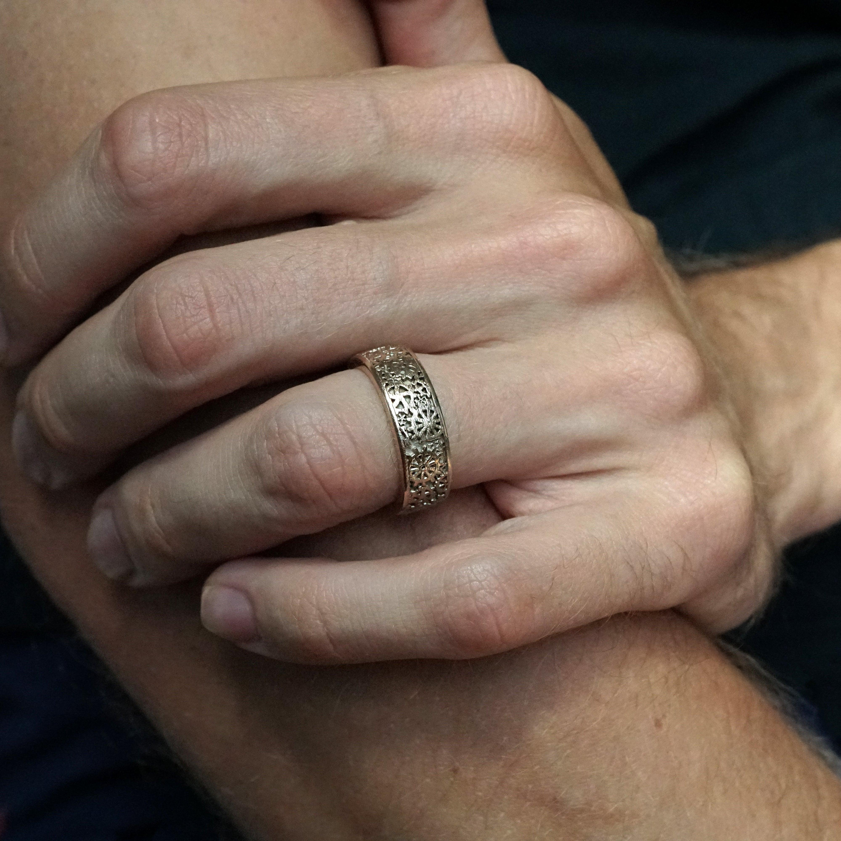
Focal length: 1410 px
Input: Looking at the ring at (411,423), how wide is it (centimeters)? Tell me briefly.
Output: Looks like 0.6 centimetres.
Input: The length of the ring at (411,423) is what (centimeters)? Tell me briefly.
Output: Around 2.1 centimetres long.
